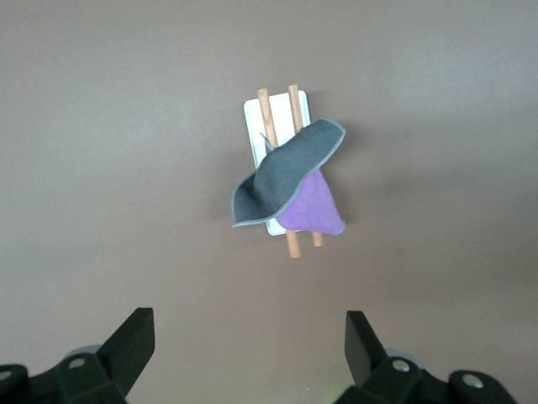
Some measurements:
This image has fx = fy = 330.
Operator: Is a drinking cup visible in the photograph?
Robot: No, there is none.
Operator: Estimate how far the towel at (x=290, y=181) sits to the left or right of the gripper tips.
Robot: 1.4 inches to the right to line up with the towel at (x=290, y=181).
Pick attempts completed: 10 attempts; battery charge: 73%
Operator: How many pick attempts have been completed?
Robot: 10 attempts
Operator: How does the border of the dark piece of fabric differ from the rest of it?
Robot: The fabric has a thin, lighter edging along its border.
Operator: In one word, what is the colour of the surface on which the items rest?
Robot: Grey
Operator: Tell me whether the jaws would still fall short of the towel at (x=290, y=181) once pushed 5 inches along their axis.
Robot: yep
